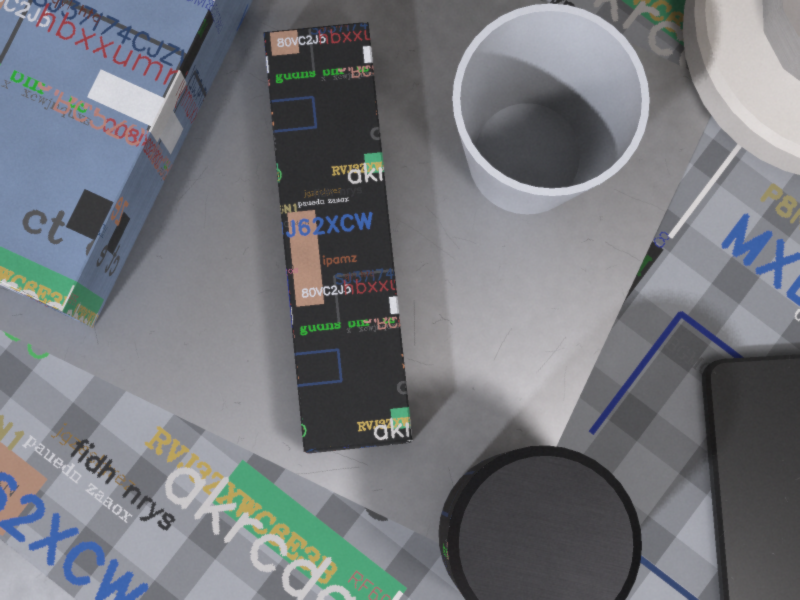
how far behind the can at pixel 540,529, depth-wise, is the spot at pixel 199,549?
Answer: 10.9 cm
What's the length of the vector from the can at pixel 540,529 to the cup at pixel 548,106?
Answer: 21.8 cm
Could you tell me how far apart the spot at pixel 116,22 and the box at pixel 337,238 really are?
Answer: 13.1 cm
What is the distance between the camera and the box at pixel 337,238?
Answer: 65.7 cm
